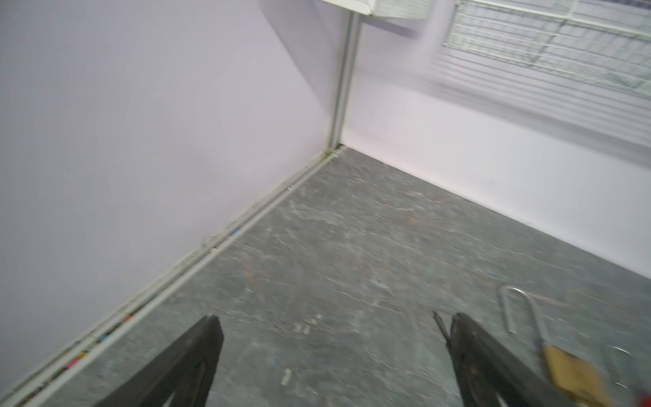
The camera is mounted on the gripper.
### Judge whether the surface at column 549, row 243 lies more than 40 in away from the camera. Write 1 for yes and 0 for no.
0

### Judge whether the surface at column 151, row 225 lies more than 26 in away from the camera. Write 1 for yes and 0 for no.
0

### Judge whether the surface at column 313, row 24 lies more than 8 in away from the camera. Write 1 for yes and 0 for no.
1

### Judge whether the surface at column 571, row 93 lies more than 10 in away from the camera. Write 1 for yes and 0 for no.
1

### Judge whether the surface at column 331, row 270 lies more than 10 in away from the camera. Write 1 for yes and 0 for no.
1

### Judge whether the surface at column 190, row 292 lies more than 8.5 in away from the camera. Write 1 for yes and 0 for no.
1

